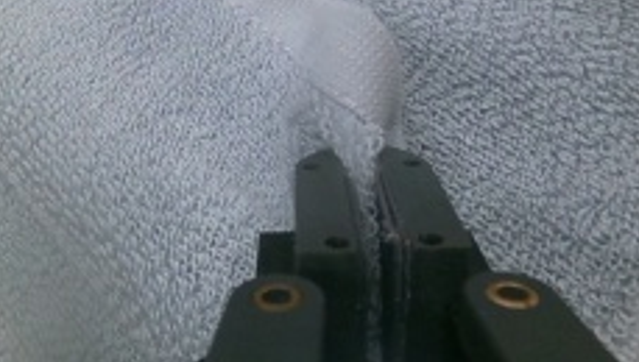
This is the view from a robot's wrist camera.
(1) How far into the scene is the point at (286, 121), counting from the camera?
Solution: 5.1 in
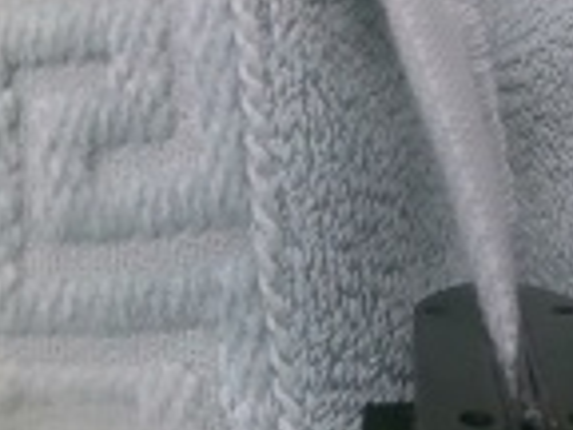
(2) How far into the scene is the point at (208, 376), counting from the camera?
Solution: 5.6 in
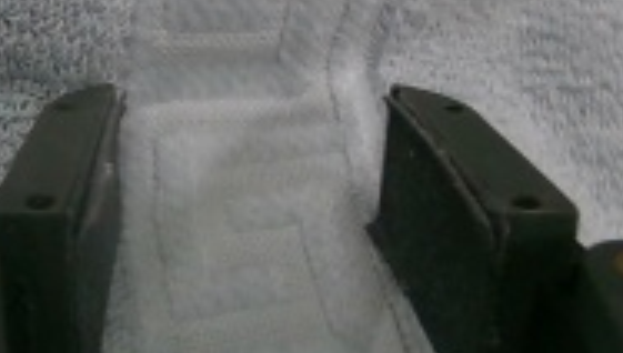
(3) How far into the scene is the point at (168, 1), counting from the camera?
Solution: 4.7 in
